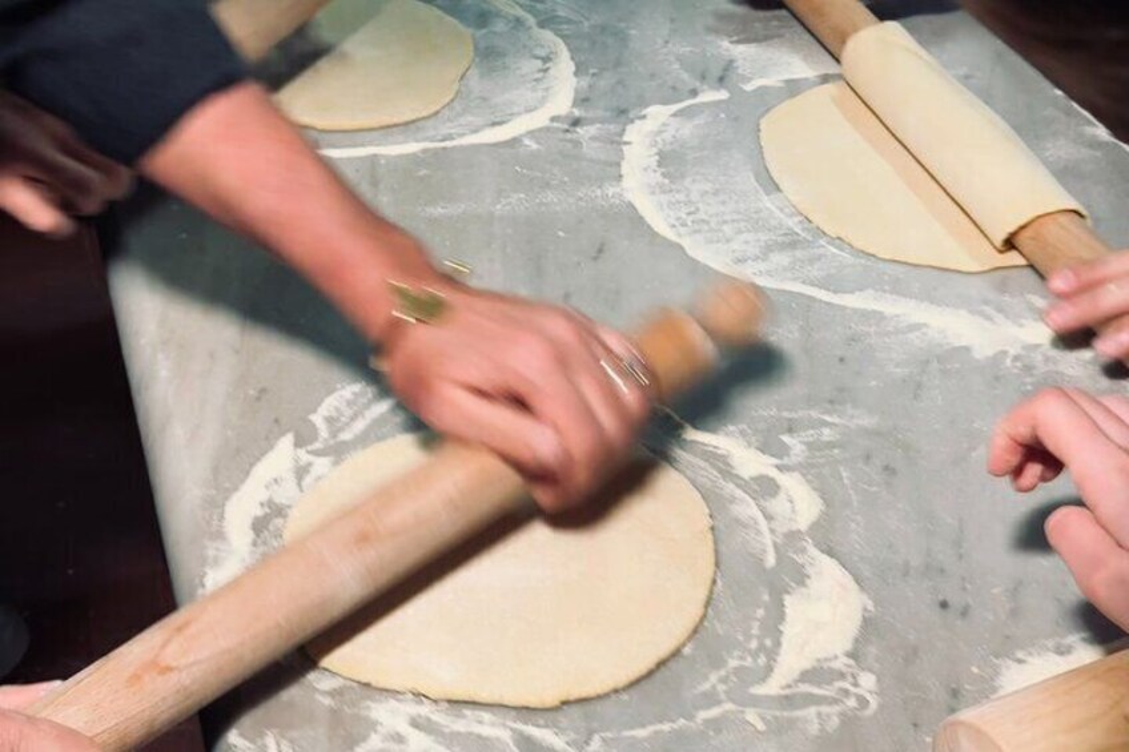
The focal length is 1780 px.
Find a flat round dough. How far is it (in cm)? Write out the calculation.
Location: (529, 595)
Endpoints: (309, 647), (712, 579)
Size in the image = √((712 − 309)² + (647 − 579)²) = 409 px
Physical size ≈ 19.9 cm
Distance = focal length × physical size / size in the image = 1780 × 19.9 / 409 = 86.6 cm
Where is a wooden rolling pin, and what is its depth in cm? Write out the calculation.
Location: (350, 558)
Endpoints: (79, 728), (760, 302)
Size in the image = √((760 − 79)² + (728 − 302)²) = 803 px
Physical size ≈ 36.7 cm
Distance = focal length × physical size / size in the image = 1780 × 36.7 / 803 = 81.4 cm
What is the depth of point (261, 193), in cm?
90.9
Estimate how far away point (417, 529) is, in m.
0.832
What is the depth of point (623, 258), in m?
1.082
